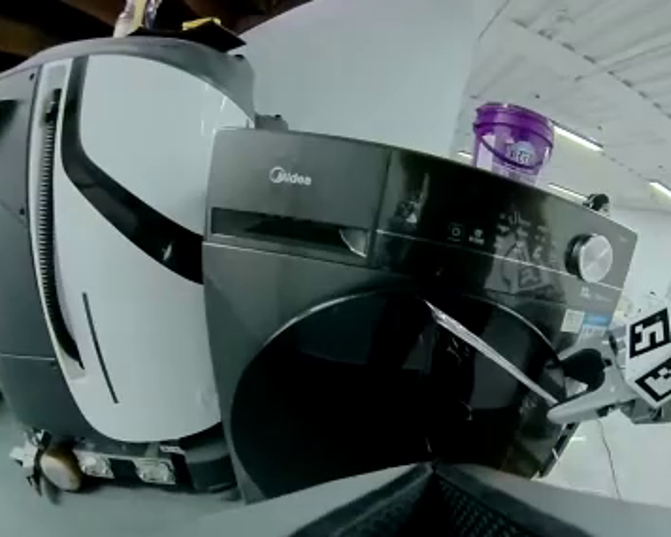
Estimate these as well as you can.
(1) Which is closer: the surface at <662, 347>, the surface at <511, 398>?
A) the surface at <511, 398>
B) the surface at <662, 347>
Solution: B)
(2) camera to the surface at <368, 319> distance pls
A) 53.2 cm
B) 93.5 cm
C) 17.3 cm
D) 30.3 cm
Solution: D)
(3) Quick one: depth of the surface at <536, 93>?
A) 272.3 cm
B) 436.8 cm
C) 169.8 cm
Solution: A)
(4) How distant is the surface at <536, 93> from the surface at <662, 347>?
A) 712.9 cm
B) 397.0 cm
Solution: B)
